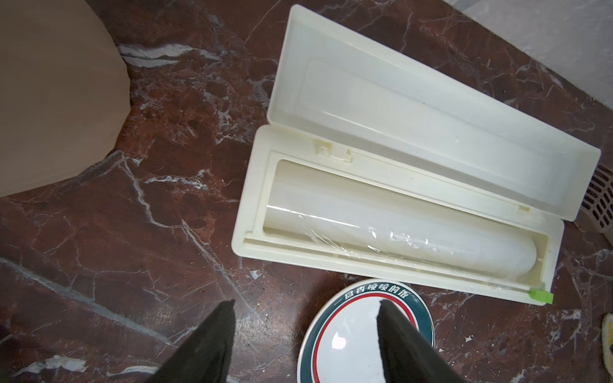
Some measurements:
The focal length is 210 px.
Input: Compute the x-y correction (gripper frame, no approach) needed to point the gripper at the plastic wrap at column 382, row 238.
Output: 6.5 cm right, 2.9 cm down
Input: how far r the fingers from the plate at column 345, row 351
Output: about 22.2 cm
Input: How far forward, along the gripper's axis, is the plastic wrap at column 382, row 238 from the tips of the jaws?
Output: about 8.4 cm
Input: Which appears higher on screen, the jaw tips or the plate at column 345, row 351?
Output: the jaw tips
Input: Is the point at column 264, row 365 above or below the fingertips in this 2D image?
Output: below
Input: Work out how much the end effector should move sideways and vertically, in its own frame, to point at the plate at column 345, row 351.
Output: 4.9 cm right, 19.7 cm down
